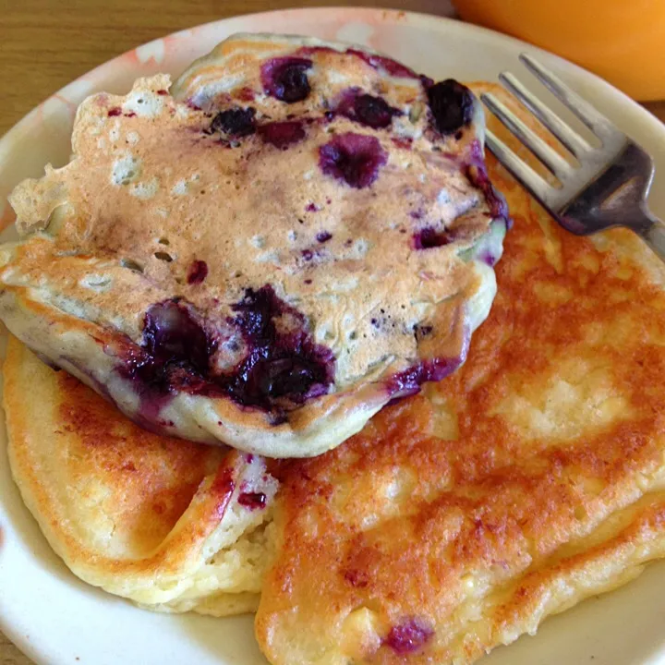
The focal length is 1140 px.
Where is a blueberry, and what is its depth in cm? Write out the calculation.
Position in the image: (175, 335)
Edge pixels: (148, 309), (207, 366)
Size in the image = √((207 − 148)² + (366 − 309)²) = 82 px
Real size ≈ 1.4 cm
Distance from the camera = focal length × real size / size in the image = 1140 × 1.4 / 82 = 19.5 cm
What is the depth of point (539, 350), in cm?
20.9
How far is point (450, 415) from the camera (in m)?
0.205
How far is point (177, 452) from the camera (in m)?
0.199
